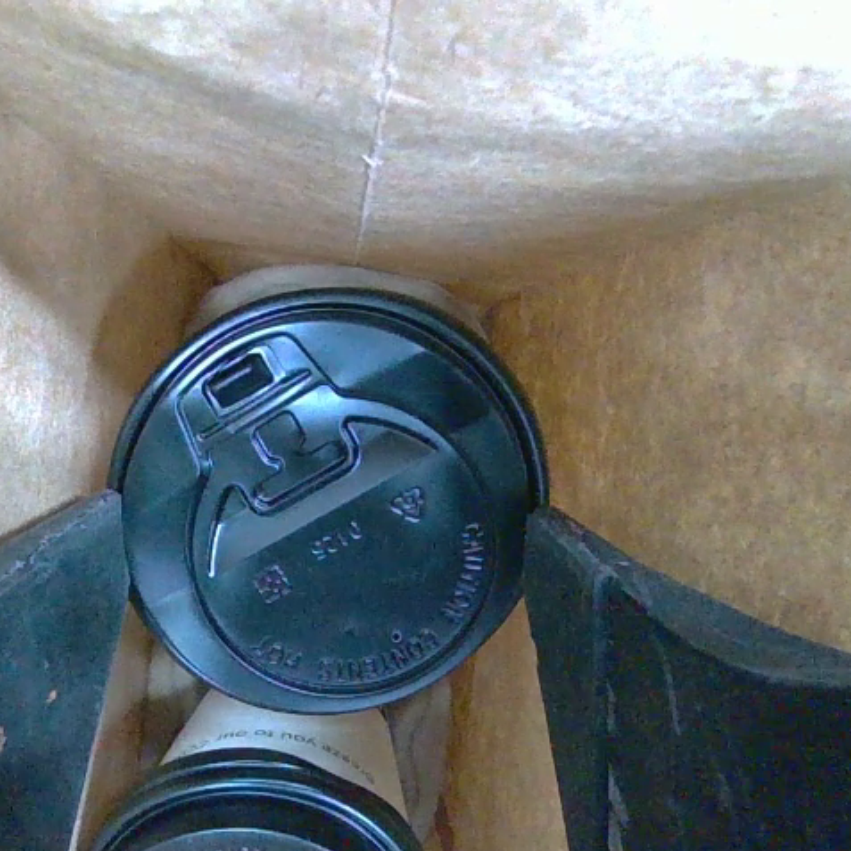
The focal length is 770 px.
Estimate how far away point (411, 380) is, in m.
0.139
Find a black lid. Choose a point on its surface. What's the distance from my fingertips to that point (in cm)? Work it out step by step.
Where the fingertips would meet: at (325, 516), depth: about 14.9 cm
Black lid: at (329, 477), depth: about 13.8 cm
Forward = object depth - fingertip depth = 13.8 - 14.9 = -1.1 cm
Right of the fingertips: about 0.1 cm
Down from the fingertips: about -0.8 cm
Straight-line distance = sqrt(forward^2 + right^2 + down^2) = sqrt((-1.1)^2 + 0.1^2 + (-0.8)^2) = 1.4 cm
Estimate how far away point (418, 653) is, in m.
0.140
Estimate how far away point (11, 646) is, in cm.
7.9
